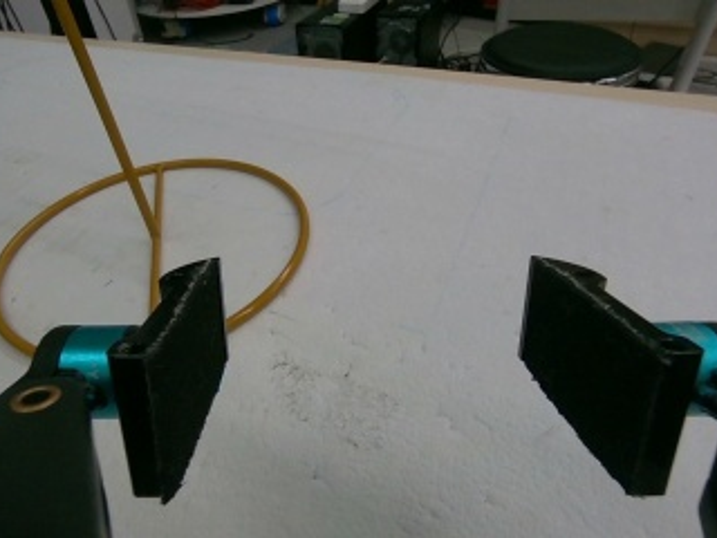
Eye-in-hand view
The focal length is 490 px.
**distance from camera to the spot at pixel 543,124?**
Around 32.3 centimeters

**what depth is the spot at pixel 247,418 at**
Around 17.1 centimeters

**Can you tell how far the spot at pixel 662,451 is from the camera?**
Around 7.6 centimeters

**Is the distance from the camera to the spot at pixel 496,245 greater than the distance to the spot at pixel 193,79? (Y/N)**
N

